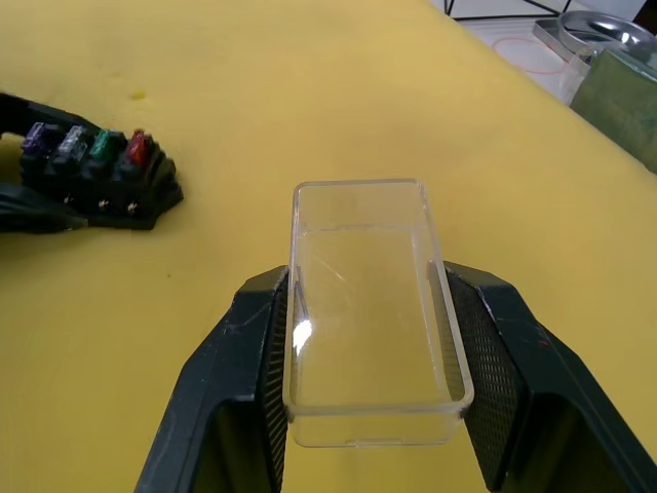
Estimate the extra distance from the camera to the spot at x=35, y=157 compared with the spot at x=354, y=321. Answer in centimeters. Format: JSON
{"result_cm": 9.7}
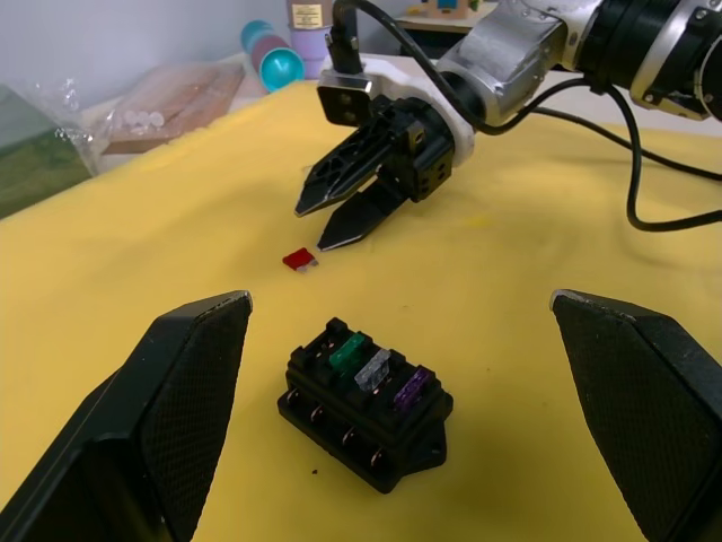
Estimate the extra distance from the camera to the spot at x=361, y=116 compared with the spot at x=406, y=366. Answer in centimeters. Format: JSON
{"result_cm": 11.0}
